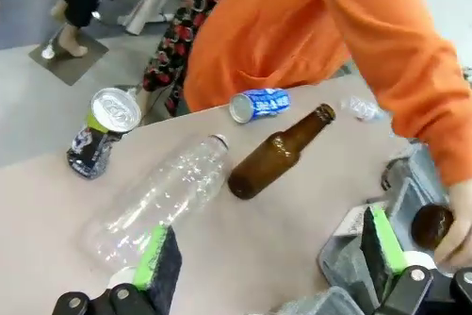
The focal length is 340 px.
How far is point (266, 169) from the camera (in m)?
0.456
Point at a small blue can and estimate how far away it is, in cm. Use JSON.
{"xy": [254, 104], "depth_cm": 58.4}
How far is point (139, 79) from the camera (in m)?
1.760
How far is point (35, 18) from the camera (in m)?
1.485
